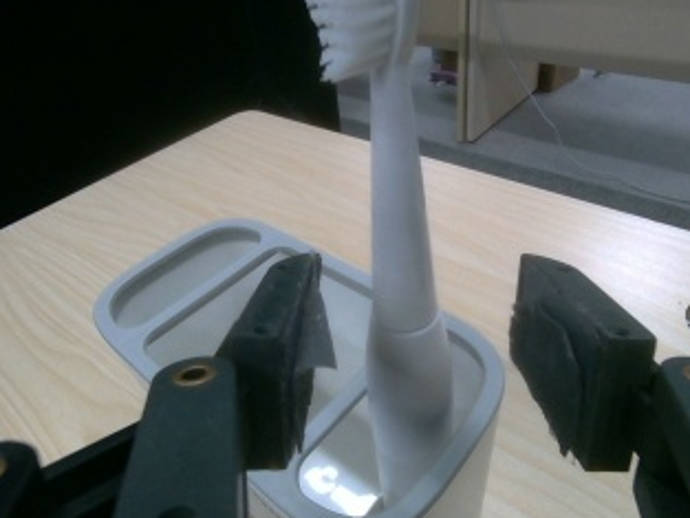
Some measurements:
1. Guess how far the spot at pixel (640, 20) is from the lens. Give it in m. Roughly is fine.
1.15
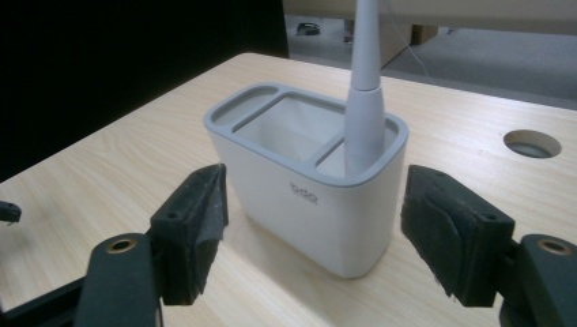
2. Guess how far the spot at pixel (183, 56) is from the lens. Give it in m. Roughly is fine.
1.05
